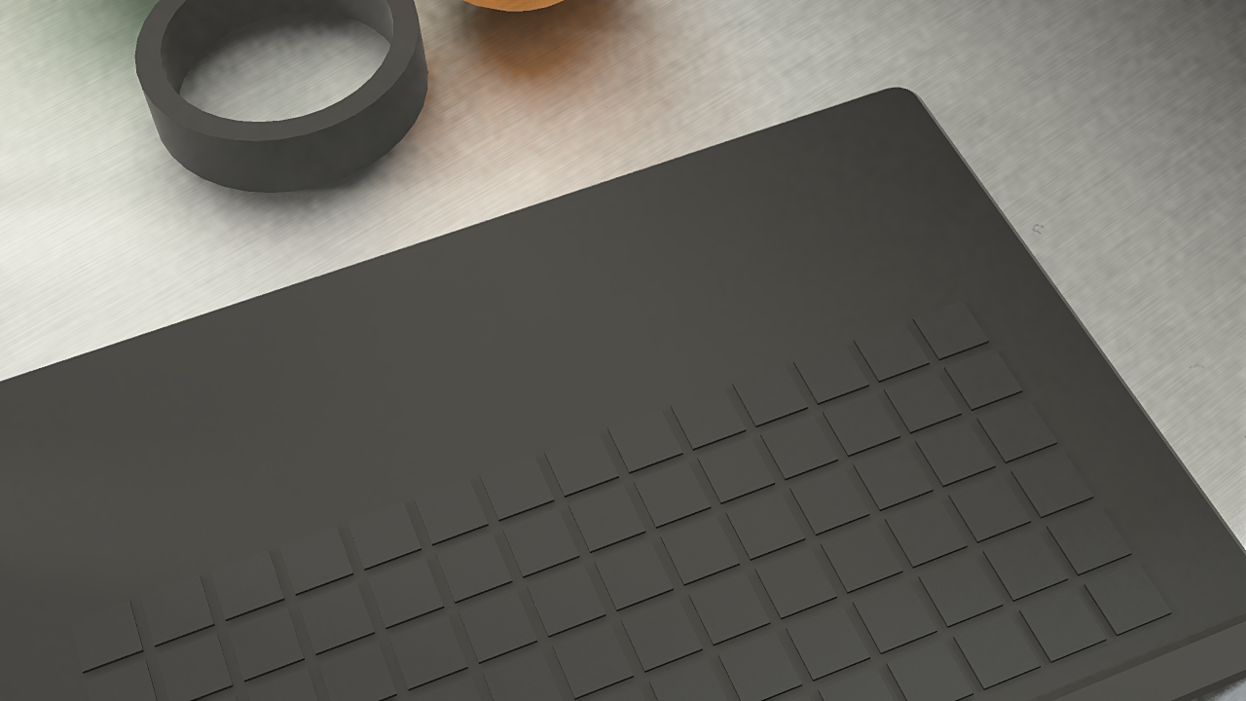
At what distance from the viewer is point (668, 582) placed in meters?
0.470

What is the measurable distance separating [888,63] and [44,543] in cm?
30.8

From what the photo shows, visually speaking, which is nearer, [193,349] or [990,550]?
[990,550]

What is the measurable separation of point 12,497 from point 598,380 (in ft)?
0.543

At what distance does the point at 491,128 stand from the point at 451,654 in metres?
0.198

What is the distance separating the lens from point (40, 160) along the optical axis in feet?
1.932

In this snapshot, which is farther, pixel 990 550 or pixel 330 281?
pixel 330 281

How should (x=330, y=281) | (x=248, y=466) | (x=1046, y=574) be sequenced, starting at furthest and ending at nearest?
(x=330, y=281) > (x=248, y=466) > (x=1046, y=574)

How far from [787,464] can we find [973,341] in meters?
0.068

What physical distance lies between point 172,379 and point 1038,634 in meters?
0.252

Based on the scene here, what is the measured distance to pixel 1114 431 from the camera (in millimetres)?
493

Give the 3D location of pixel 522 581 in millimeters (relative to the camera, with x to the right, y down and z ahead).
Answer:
(-27, 61, 473)

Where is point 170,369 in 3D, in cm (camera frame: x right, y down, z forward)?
(-13.1, 0.5, 52.0)

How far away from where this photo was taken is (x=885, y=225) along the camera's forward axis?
541mm

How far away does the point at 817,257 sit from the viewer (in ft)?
1.753

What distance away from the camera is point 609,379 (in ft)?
1.676

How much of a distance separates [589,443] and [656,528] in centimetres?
3.3

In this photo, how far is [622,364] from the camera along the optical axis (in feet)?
1.686

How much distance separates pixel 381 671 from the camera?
0.458 meters

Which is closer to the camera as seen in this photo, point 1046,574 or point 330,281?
point 1046,574

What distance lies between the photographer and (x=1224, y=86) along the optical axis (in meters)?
0.586

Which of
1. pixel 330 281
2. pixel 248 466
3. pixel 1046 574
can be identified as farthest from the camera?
pixel 330 281

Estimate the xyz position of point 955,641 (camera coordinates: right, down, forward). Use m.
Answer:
(0.085, 0.074, 0.457)
